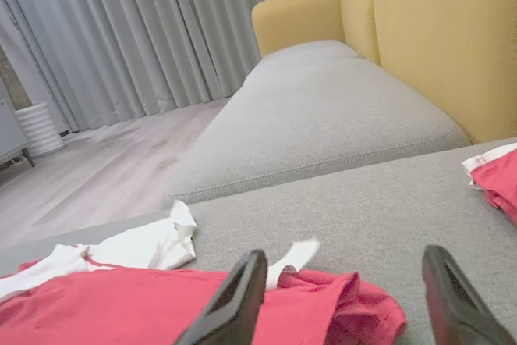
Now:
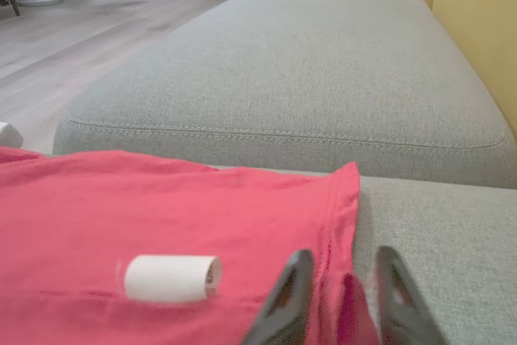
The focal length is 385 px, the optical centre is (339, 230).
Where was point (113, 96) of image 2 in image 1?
[196, 173]
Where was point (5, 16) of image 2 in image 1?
[23, 170]
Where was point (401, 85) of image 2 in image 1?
[378, 116]
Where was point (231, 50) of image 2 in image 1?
[257, 128]
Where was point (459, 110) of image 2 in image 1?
[420, 120]
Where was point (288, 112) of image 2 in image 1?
[312, 151]
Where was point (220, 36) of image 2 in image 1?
[243, 123]
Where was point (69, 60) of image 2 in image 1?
[95, 187]
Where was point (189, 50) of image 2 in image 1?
[229, 136]
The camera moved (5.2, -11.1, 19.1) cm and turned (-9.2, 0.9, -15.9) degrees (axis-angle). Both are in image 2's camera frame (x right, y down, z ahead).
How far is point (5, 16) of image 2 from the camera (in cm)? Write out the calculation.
Same point in image 1: (23, 170)
Lens distortion: too large to triangulate
Depth by eye ≈ 222.6 cm
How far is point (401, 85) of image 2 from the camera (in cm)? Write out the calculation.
Same point in image 1: (378, 116)
Lens distortion: small
Corrected for the turn = (378, 116) rotated by (9.2, -0.9, 15.9) degrees = (414, 62)
Disparity in y = 62 - 85 = -23 px
Pixels from centre = 62 - 230 = -168 px
Depth = (focal length * move down - pixels from centre * move ahead) / disparity = (385 * (-11.1) - (-168) * 19.1) / (-23) = (-4273.5 - (-3208.8)) / (-23) = -1064.7 / (-23) = 46.3 cm
